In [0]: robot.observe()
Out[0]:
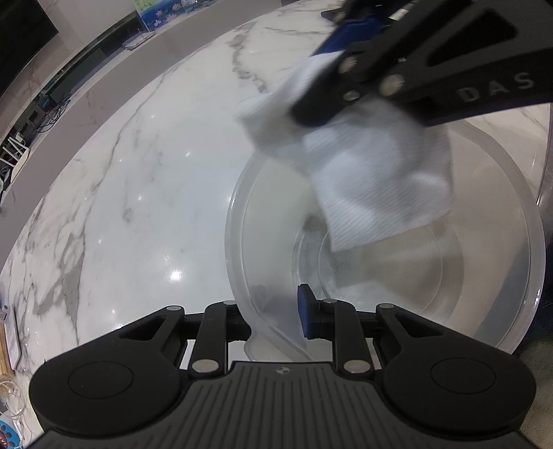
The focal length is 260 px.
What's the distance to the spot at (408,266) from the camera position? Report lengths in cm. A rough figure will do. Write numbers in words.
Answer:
Sixteen centimetres
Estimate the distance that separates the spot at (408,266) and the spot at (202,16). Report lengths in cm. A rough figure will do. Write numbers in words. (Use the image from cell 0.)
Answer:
One hundred forty-nine centimetres
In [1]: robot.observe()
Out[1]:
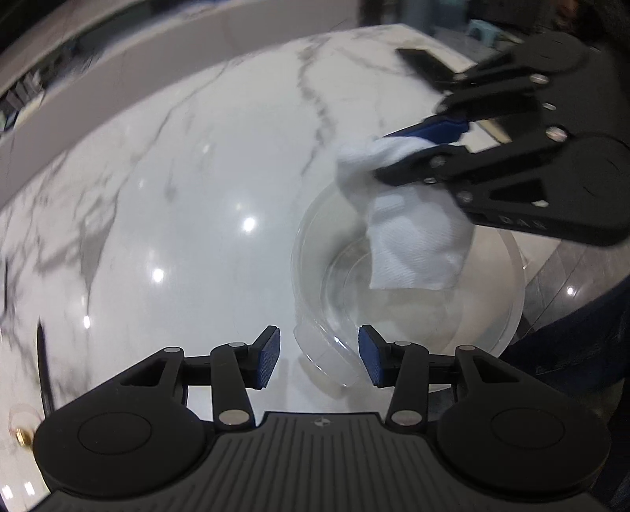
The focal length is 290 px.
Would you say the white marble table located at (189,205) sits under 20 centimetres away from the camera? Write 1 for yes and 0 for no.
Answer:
0
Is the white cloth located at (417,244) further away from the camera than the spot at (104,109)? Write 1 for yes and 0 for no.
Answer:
0
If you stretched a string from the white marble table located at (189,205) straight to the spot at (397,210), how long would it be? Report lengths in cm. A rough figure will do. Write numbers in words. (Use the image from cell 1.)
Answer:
Twenty-two centimetres
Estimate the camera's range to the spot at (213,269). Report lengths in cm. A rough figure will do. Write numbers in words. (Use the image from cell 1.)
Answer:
Twenty-six centimetres
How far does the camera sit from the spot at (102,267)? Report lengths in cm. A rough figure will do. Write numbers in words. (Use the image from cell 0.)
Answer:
Twenty-two centimetres
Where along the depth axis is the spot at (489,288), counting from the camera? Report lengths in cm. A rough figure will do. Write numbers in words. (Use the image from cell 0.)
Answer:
Fourteen centimetres
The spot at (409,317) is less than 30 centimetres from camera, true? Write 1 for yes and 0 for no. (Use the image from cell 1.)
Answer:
1
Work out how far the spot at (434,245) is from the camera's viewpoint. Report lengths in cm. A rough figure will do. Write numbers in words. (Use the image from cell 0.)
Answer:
Sixteen centimetres
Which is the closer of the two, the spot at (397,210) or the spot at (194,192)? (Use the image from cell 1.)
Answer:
The spot at (397,210)
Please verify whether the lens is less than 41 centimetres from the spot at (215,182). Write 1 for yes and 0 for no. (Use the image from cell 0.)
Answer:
1
